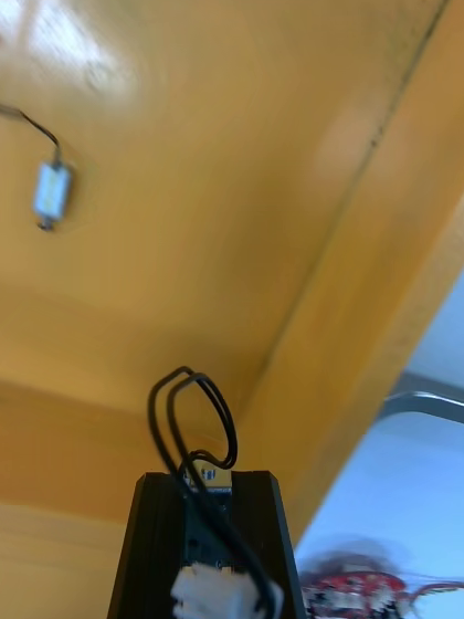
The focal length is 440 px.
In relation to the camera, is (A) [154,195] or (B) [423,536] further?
(B) [423,536]

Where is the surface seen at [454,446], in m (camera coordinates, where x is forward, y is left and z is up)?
(0.283, -0.140, -0.085)

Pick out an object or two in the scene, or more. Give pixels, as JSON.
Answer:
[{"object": "black cable", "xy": [227, 543]}]

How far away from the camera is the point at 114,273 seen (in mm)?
201

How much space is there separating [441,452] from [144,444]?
0.188 m

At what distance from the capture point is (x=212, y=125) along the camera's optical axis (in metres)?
0.180

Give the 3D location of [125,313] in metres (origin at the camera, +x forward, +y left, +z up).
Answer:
(0.210, 0.052, -0.002)

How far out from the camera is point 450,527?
316 mm

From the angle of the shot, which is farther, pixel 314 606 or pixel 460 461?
pixel 314 606

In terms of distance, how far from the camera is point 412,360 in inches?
9.93

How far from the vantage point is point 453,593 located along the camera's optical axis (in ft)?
1.147

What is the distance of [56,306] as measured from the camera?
0.203 metres

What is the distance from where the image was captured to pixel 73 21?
0.156 meters

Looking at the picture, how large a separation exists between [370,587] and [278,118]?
0.304 metres

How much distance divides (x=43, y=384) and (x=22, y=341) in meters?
0.026

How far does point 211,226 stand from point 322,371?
0.266ft

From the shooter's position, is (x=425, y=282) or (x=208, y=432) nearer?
(x=425, y=282)

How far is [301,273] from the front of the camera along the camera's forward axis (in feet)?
0.710
